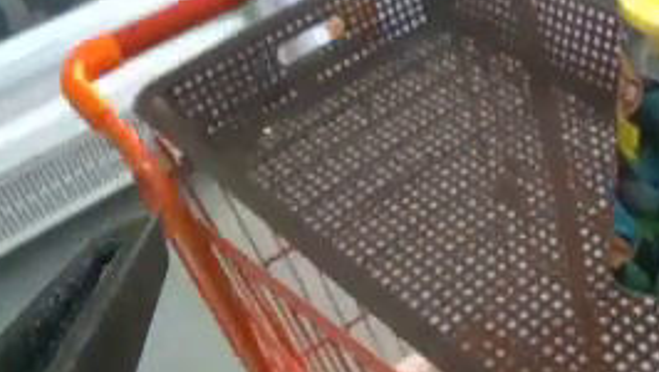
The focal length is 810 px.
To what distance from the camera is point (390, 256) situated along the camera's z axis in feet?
1.976

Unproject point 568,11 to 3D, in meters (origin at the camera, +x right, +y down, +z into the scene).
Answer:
(0.193, -0.139, 0.671)

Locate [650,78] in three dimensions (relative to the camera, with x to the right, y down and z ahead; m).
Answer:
(0.165, -0.055, 0.421)

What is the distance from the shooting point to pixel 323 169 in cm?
68.1

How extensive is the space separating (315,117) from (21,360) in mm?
630

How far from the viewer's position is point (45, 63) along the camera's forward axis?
1.448m

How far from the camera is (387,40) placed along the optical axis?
0.746 m

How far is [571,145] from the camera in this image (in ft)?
2.102

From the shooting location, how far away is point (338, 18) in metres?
0.717

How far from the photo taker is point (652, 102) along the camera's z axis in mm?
430

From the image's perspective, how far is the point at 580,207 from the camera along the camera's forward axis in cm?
59.5

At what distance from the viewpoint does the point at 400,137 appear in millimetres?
687

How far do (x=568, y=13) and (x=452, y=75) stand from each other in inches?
4.37

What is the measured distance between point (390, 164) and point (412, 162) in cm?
1.8

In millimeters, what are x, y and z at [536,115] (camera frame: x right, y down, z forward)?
(168, -57, 671)
